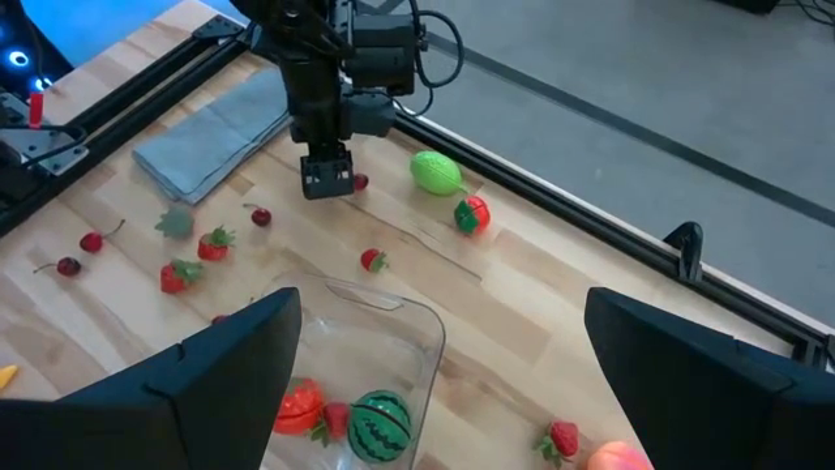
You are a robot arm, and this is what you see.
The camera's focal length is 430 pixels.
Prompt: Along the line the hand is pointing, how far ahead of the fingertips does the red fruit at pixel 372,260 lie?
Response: 35.3 centimeters

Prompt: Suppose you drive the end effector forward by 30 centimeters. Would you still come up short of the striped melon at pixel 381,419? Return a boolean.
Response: false

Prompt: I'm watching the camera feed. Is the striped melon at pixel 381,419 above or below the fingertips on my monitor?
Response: below

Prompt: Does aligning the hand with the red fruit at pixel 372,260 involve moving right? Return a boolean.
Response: false

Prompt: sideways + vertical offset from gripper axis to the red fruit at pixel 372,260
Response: 6.1 centimeters to the left, then 14.7 centimeters down

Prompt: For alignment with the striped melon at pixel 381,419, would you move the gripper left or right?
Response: left

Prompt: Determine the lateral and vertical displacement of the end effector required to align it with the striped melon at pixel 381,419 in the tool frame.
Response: 4.1 centimeters to the left, then 22.9 centimeters down

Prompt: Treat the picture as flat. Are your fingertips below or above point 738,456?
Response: above

